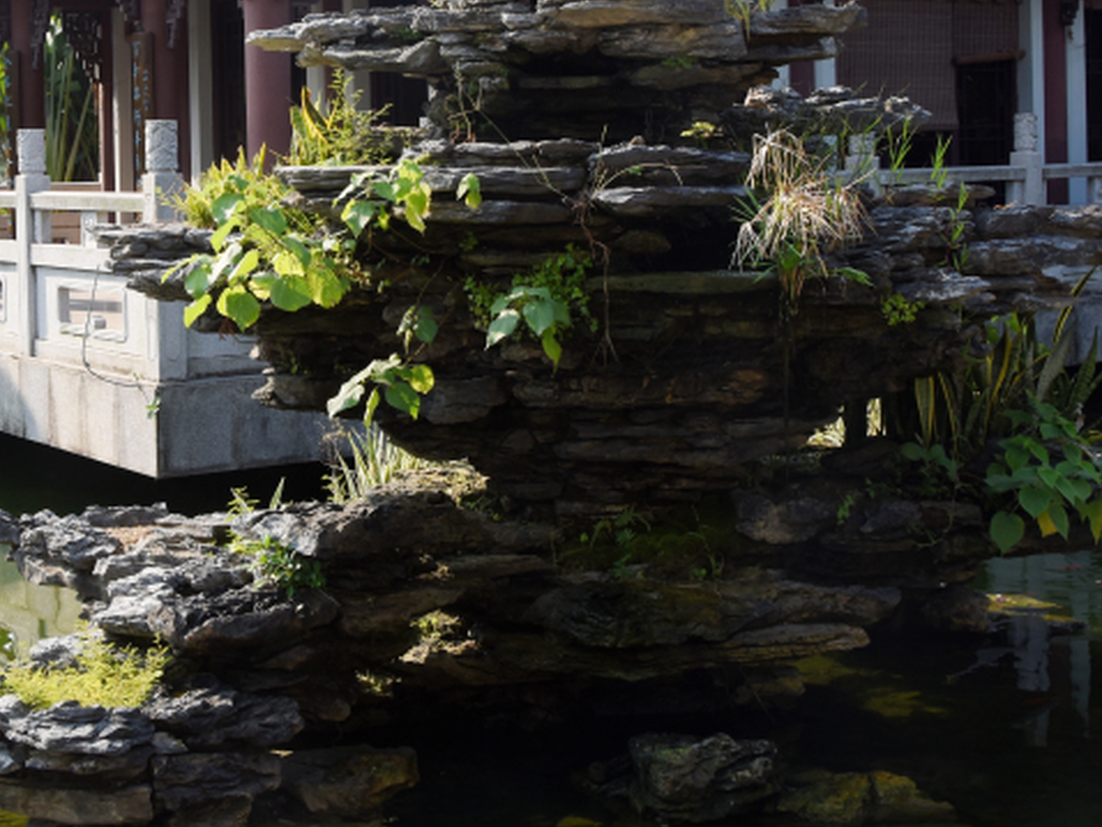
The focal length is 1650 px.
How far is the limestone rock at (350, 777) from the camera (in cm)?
494.5
